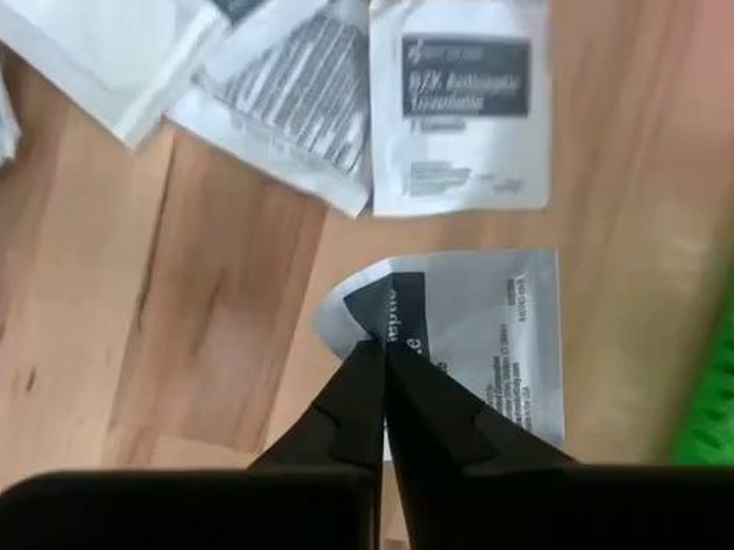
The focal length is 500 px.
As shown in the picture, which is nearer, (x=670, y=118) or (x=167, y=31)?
(x=167, y=31)

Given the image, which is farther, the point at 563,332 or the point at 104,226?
the point at 563,332

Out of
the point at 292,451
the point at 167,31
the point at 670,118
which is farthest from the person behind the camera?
the point at 670,118

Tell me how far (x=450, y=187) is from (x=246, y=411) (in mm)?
85

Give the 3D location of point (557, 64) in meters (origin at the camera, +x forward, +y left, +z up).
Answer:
(0.139, -0.052, 0.058)

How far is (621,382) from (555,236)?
0.170ft

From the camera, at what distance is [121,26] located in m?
0.118

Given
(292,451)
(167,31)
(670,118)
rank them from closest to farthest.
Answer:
(292,451)
(167,31)
(670,118)

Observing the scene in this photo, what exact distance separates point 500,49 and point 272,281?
0.088 m

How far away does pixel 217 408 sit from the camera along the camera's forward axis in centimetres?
13.8

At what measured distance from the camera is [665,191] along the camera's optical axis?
150mm

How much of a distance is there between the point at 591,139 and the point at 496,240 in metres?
0.039

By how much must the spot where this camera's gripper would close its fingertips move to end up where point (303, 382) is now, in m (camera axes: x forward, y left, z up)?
(0.031, 0.023, -0.012)

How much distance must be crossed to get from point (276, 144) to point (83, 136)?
0.049m

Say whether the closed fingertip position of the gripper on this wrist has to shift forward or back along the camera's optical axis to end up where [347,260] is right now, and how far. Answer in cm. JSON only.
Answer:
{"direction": "forward", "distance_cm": 2.8}

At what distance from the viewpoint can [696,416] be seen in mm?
157

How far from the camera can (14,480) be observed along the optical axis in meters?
0.131

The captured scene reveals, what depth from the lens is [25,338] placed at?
0.126m

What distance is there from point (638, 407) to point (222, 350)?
0.422 ft

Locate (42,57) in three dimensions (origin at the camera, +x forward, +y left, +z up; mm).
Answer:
(116, 79, 53)

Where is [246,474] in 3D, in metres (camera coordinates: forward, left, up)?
(0.035, 0.009, -0.014)

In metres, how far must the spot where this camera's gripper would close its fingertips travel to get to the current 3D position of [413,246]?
0.041

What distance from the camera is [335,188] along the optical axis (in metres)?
0.133

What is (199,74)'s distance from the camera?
0.123 meters

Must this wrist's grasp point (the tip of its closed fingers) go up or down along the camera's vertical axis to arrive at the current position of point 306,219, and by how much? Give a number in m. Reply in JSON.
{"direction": "up", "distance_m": 0.034}

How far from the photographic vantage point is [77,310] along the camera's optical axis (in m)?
0.128
